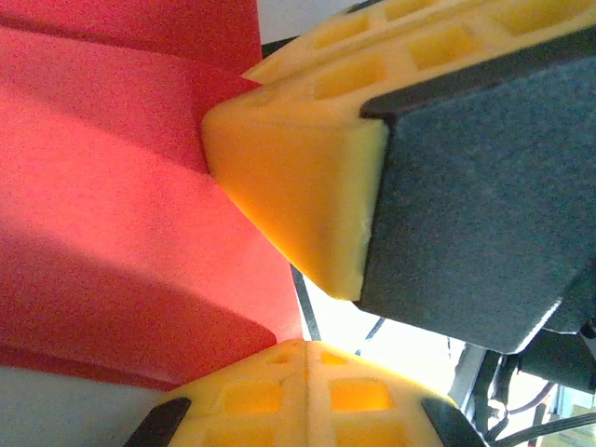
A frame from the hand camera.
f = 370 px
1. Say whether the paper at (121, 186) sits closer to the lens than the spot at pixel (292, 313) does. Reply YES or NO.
YES
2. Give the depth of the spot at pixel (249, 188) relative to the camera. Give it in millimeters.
About 64 millimeters from the camera.
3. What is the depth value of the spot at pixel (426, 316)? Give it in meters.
Around 0.061 meters.
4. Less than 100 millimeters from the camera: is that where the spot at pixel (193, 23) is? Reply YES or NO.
YES
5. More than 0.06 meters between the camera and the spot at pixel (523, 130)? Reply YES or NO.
NO
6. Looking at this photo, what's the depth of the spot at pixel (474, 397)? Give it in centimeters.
Depth: 28.0 centimeters.
